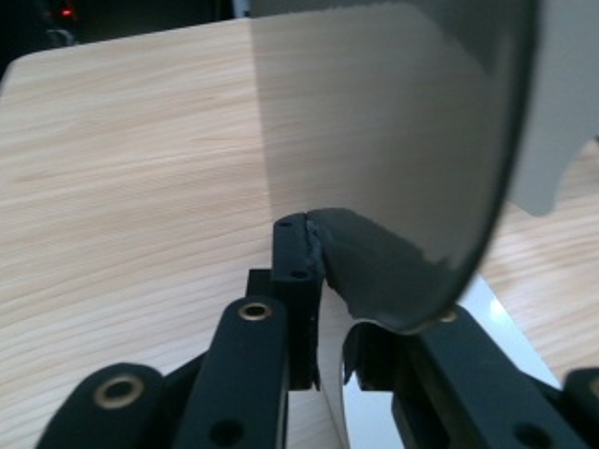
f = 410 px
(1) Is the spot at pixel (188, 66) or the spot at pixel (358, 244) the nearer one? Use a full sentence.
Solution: Between the spot at pixel (358, 244) and the spot at pixel (188, 66), the nearer to the camera turns out to be the spot at pixel (358, 244).
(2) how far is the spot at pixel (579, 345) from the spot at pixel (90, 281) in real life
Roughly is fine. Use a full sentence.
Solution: The actual distance between the spot at pixel (90, 281) and the spot at pixel (579, 345) is close to 9 inches.
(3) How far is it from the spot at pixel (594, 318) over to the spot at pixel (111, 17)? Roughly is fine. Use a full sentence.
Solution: The 3D distance between the spot at pixel (594, 318) and the spot at pixel (111, 17) comes to 71 inches.
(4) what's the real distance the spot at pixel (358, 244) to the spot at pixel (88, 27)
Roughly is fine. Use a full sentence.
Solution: distance from the spot at pixel (358, 244) to the spot at pixel (88, 27) is roughly 72 inches
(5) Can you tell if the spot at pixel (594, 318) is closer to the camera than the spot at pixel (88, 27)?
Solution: yes
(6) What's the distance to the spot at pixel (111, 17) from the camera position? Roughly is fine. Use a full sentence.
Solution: The estimated depth of the spot at pixel (111, 17) from the camera is 60 inches.
